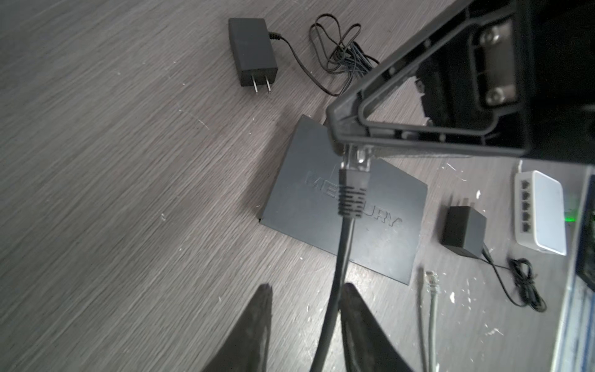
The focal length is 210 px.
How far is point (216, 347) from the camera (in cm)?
16.7
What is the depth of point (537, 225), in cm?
29.1
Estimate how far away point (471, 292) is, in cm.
26.2
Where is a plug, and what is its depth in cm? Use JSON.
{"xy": [249, 33], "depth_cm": 19.4}
